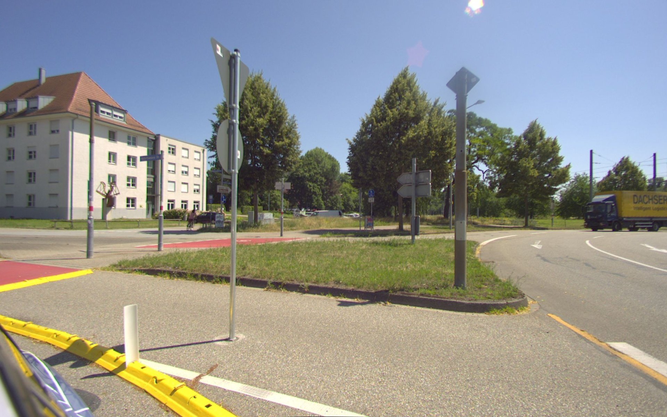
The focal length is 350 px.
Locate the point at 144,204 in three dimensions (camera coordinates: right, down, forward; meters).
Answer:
(-25.38, -0.41, 47.85)

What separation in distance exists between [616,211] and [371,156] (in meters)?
24.0

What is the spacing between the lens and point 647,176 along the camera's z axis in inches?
1893

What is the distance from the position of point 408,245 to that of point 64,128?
42.6 meters

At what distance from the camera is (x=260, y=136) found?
25.2 meters

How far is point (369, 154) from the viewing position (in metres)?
26.0

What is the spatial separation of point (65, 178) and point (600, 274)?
47.1 meters

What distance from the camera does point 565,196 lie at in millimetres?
73933

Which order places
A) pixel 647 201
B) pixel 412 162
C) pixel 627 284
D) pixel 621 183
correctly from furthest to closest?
pixel 621 183
pixel 647 201
pixel 412 162
pixel 627 284

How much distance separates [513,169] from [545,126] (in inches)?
215

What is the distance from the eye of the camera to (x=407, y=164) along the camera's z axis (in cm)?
2372

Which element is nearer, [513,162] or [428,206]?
[513,162]

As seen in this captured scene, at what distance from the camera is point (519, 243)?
16.7 meters

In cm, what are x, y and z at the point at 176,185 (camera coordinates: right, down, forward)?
(-2354, -327, 5365)

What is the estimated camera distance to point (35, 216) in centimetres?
3994

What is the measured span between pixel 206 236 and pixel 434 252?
15.8m

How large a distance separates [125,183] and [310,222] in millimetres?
28391

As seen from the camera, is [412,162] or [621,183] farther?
[621,183]

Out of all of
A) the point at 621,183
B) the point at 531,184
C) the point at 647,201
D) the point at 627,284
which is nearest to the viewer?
the point at 627,284

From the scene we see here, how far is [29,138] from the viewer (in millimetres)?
40591

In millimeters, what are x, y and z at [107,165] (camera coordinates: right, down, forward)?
(-27112, -4929, 42484)

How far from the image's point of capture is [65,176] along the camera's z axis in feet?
127

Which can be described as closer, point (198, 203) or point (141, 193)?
point (141, 193)
